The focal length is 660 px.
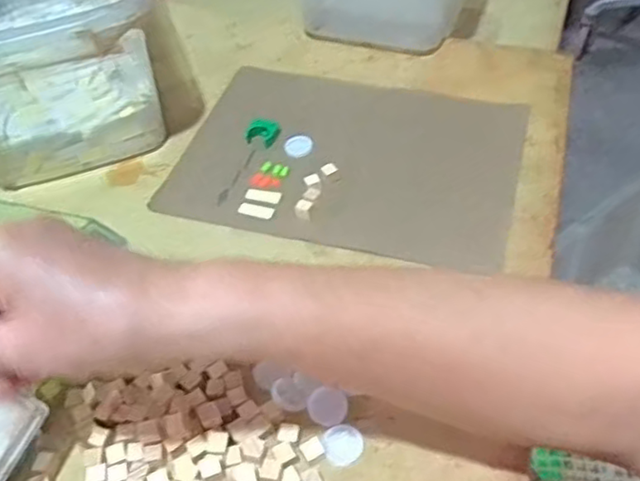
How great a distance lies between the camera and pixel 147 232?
503mm

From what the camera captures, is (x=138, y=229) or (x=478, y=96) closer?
(x=138, y=229)

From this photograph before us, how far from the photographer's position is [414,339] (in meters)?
0.273

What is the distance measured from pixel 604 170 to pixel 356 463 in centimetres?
135.4

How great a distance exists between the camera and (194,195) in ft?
1.766

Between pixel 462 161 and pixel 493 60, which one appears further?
pixel 493 60

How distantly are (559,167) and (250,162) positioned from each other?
0.254 metres

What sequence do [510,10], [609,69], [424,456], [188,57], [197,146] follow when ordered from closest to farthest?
[424,456] → [197,146] → [188,57] → [510,10] → [609,69]

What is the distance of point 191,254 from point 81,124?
18.0 cm

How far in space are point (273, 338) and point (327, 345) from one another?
23 mm

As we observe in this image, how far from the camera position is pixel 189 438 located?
38.1 cm

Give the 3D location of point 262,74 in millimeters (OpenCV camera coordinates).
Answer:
(-57, -162, 644)

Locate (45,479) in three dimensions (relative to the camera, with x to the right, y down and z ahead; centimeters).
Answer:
(-15.6, 13.5, 37.2)

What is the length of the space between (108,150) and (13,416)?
0.275m

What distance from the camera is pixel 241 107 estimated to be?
2.002ft

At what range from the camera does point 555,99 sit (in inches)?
23.29

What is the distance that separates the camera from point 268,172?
54.6 cm

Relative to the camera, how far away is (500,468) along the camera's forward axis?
0.366m

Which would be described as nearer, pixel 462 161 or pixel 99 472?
pixel 99 472

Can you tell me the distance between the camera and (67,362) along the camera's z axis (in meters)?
0.266

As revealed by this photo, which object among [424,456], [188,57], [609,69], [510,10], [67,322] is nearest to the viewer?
[67,322]

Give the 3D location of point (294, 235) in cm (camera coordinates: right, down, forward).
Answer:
(-1.9, -0.3, 49.7)

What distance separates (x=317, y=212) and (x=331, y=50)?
237 millimetres
